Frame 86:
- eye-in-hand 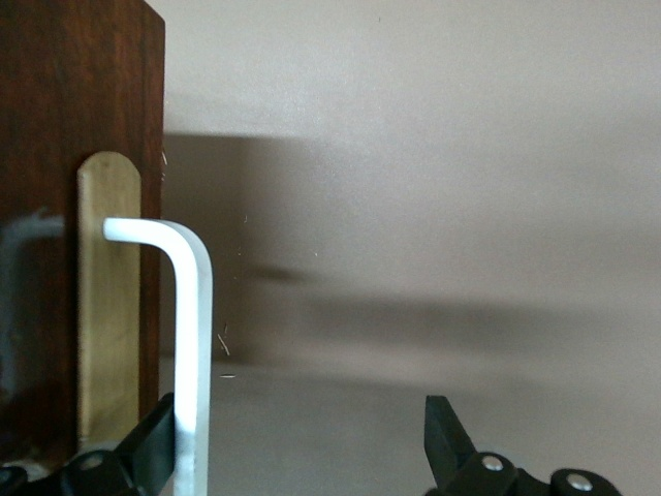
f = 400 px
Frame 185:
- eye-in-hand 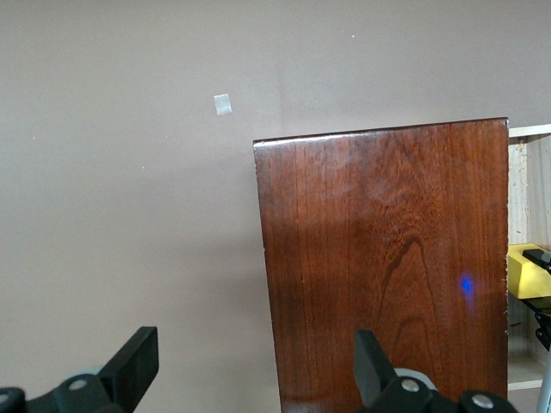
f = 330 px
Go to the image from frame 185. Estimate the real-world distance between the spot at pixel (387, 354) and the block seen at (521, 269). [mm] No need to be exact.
183
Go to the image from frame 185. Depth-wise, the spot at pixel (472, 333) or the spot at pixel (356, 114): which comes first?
spot at pixel (472, 333)
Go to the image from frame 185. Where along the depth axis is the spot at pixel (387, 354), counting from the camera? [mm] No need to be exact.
369
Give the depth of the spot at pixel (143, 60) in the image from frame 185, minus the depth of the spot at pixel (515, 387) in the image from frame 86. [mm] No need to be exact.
250
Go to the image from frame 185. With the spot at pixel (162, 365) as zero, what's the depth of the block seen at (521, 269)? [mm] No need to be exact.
-214
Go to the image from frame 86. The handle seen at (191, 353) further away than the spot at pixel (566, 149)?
no
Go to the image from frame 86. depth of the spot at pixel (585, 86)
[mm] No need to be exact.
256
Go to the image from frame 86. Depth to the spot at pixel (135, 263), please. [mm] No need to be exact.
151
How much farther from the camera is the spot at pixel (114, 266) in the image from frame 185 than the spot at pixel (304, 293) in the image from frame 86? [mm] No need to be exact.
287
